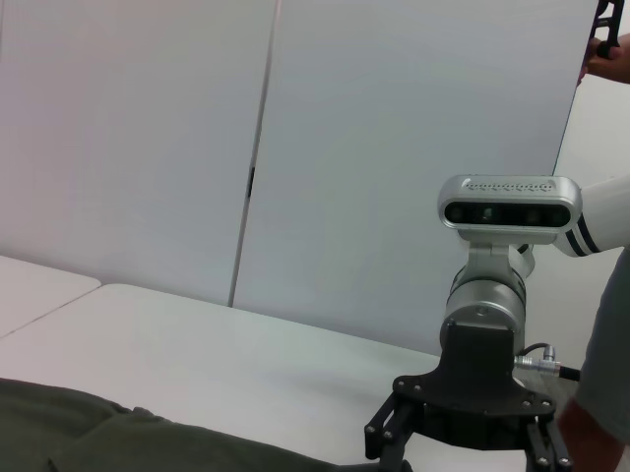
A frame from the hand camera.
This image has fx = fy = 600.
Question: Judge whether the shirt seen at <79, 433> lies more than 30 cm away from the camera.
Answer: yes

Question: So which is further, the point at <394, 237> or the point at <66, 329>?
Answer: The point at <394, 237> is further.

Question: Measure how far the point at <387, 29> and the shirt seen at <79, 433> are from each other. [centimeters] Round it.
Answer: About 57 cm.

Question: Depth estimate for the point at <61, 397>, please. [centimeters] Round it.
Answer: I'd estimate 52 cm.

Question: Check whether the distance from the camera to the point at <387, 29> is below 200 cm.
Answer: yes

